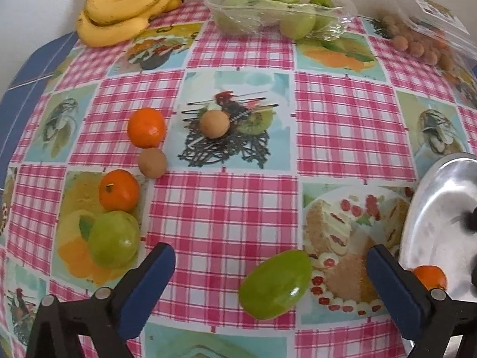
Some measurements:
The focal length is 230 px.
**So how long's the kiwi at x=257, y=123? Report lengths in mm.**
35

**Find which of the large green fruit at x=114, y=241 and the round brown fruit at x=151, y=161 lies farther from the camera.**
round brown fruit

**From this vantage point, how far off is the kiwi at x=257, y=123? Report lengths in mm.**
209

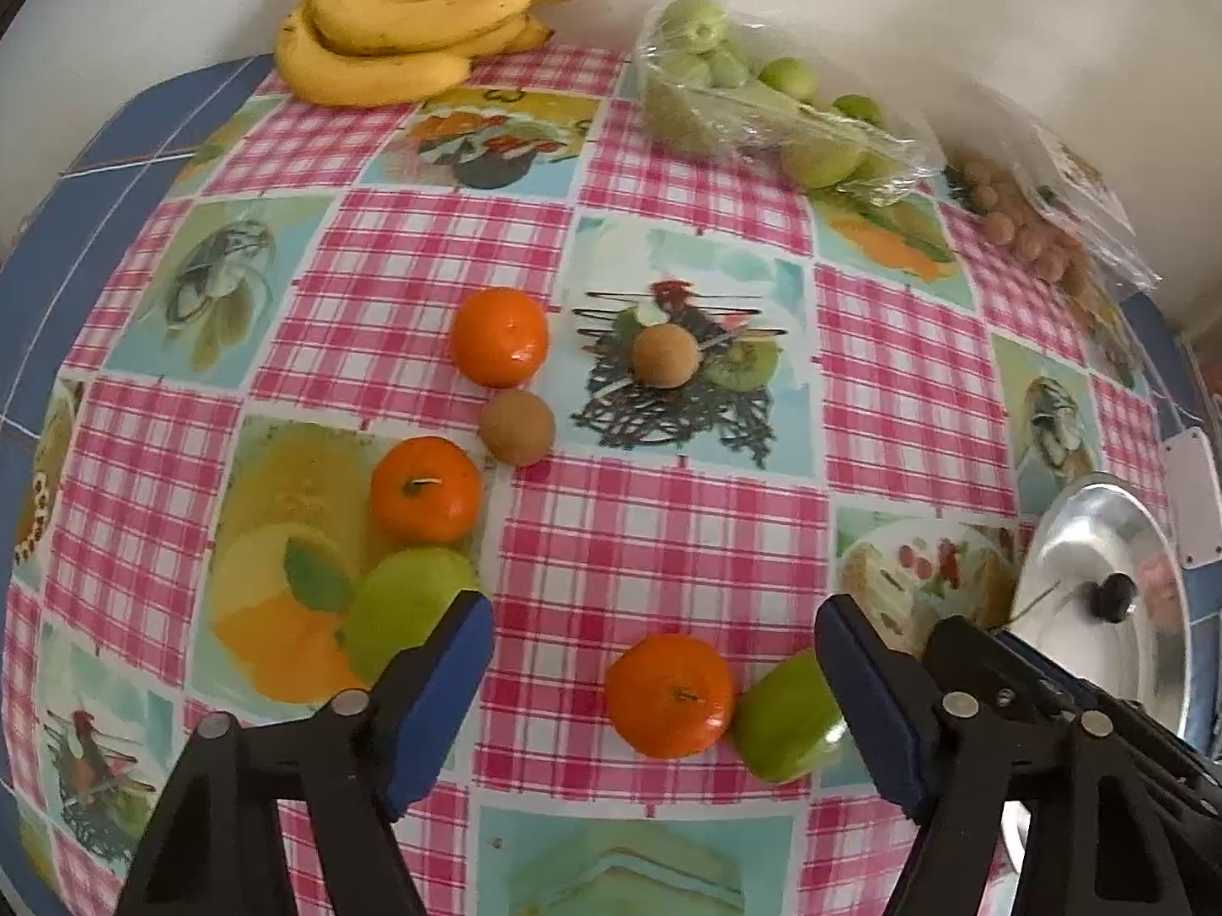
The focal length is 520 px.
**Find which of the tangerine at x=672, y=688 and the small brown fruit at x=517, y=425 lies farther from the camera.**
small brown fruit

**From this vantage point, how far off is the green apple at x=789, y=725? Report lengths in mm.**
139

